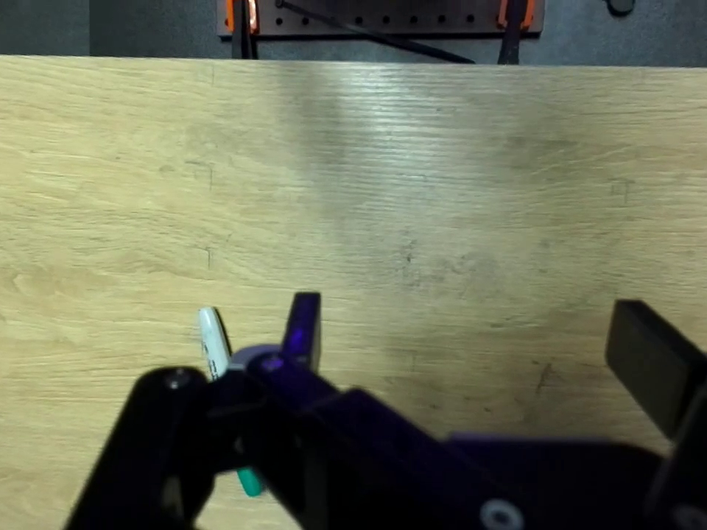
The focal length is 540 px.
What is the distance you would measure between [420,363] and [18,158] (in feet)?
1.097

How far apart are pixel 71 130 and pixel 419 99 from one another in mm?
254

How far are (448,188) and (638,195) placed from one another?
0.119 m

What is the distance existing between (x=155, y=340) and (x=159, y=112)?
0.167 metres

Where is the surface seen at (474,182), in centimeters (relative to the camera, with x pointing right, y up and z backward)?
(8.0, 5.4, -35.6)

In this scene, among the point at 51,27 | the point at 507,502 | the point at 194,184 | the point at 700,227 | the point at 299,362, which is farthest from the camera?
the point at 51,27

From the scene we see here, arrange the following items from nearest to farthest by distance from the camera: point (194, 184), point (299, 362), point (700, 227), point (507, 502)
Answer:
1. point (507, 502)
2. point (299, 362)
3. point (700, 227)
4. point (194, 184)

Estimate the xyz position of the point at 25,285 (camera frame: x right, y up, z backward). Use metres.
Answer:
(-0.254, -0.016, -0.417)

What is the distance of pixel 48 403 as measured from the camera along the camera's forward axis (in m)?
0.428

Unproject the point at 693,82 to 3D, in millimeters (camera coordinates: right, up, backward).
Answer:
(208, 112, -332)

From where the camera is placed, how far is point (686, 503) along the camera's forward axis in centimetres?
7.1

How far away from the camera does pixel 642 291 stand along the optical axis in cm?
34.9

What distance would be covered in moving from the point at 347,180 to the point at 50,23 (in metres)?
1.184

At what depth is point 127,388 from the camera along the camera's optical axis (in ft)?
1.362

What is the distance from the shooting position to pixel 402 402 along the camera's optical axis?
0.381 m

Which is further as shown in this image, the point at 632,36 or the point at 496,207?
the point at 632,36

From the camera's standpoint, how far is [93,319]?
412 millimetres

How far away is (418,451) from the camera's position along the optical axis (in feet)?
0.273

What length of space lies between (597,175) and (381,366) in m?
0.190

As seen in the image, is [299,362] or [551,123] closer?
[299,362]

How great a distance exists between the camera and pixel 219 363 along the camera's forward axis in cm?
39.5

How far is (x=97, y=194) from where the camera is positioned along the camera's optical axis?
15.70 inches

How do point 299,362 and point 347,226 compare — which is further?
point 347,226
